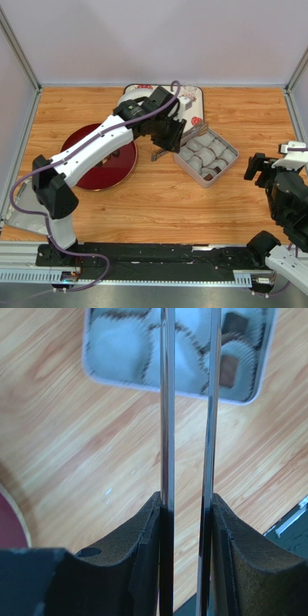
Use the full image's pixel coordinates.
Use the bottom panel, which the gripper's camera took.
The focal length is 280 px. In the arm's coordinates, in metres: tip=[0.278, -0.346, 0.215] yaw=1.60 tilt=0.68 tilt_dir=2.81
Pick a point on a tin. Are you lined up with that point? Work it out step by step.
Tin: at (103, 372)
Going straight down, the gripper lands at: (143, 440)
Error right in the picture ≈ -0.041 m
Error up in the picture ≈ 0.076 m
Picture right, in the arm's axes = (cos(yaw), sin(yaw)) = (cos(1.60), sin(1.60)) = (-0.029, 1.000)
Picture up, in the arm's axes = (-sin(yaw), cos(yaw)) = (-1.000, -0.029)
Move = error right × picture right + error up × picture up = -0.041 × (-0.029, 1.000) + 0.076 × (-1.000, -0.029) = (-0.075, -0.043) m
Target = tip + move = (0.278, -0.346) + (-0.075, -0.043) = (0.203, -0.389) m
Length of the move = √((-0.075)² + (-0.043)²) = 0.086 m
Lined up (within 0.02 m)? 0.086 ≥ 0.02, so no
